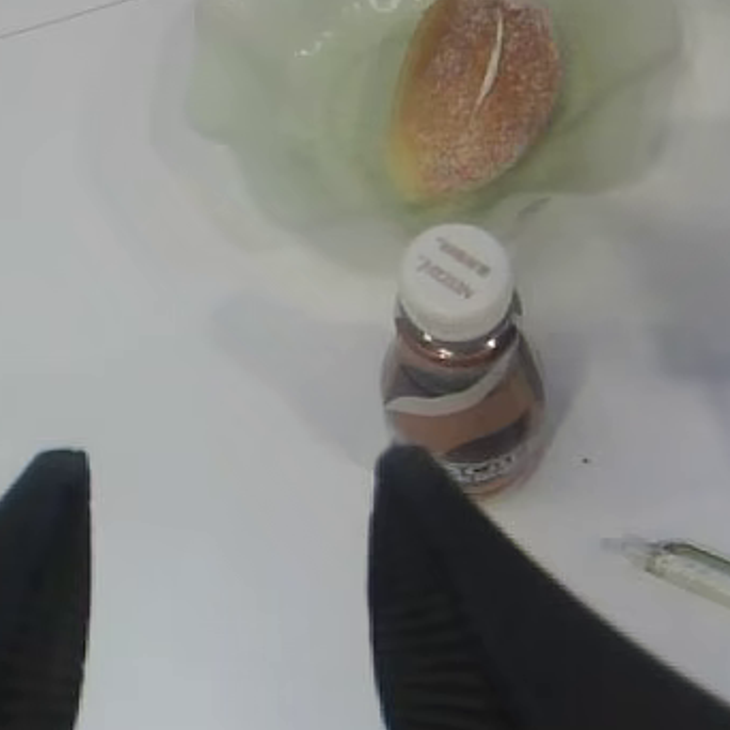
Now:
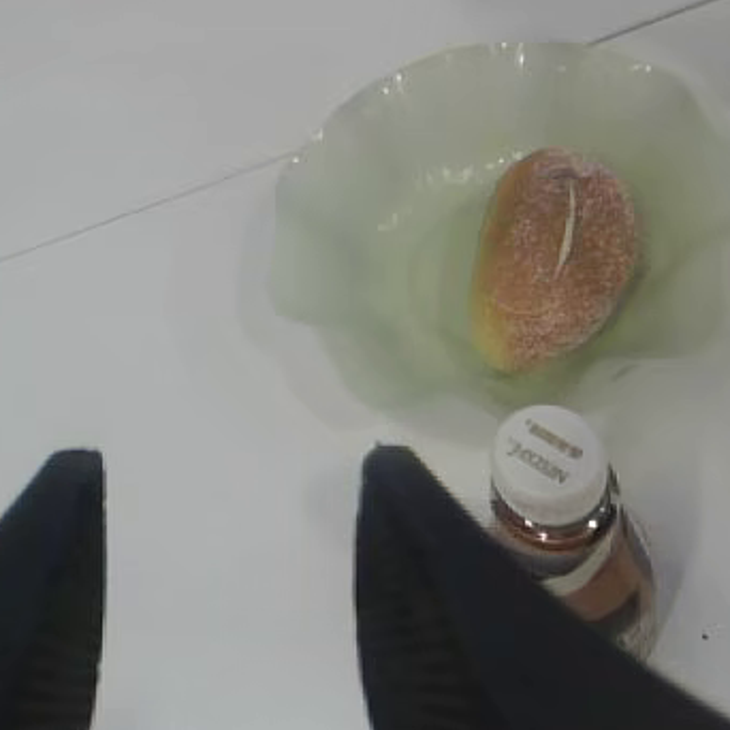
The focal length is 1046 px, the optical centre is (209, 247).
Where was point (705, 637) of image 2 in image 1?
[586, 461]
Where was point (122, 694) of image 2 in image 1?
hidden
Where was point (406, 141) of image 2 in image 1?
out of view
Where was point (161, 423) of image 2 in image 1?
[66, 243]
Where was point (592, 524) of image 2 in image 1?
[491, 342]
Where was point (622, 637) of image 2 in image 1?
[509, 455]
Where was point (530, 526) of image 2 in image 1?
[430, 341]
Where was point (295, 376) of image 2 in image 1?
[206, 202]
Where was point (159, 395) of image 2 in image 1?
[65, 215]
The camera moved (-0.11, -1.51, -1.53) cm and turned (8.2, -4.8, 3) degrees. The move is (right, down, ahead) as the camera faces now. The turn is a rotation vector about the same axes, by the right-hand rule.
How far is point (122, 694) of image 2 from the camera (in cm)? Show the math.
Same point in image 1: hidden, so can't triangulate
Depth by eye ~ 47.3 cm
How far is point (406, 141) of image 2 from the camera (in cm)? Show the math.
Same point in image 1: out of view, so can't triangulate
Depth by eye ~ 56.0 cm
